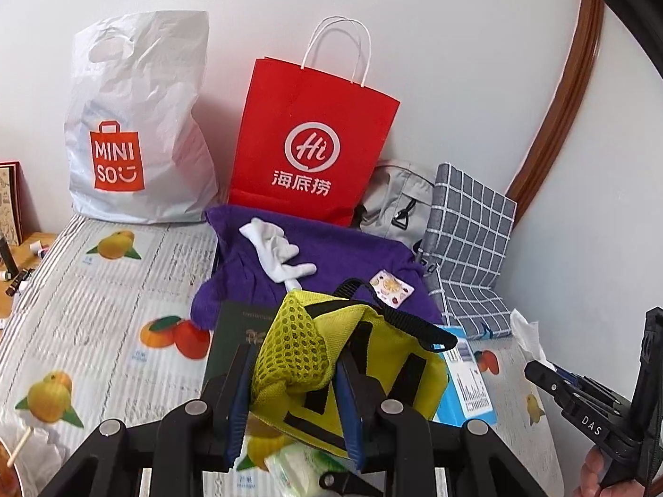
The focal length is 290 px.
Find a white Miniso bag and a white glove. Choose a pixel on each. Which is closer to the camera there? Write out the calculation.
White Miniso bag: pixel (140, 164), depth ≈ 31.6 cm
White glove: pixel (267, 237), depth ≈ 41.3 cm
Comparison: 31.6 < 41.3
Closer to the camera: white Miniso bag
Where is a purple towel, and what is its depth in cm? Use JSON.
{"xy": [343, 254], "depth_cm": 49.5}
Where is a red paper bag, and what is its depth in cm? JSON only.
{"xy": [314, 130], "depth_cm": 39.2}
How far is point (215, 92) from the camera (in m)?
0.426
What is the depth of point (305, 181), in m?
0.454
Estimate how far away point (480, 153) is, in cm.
54.5
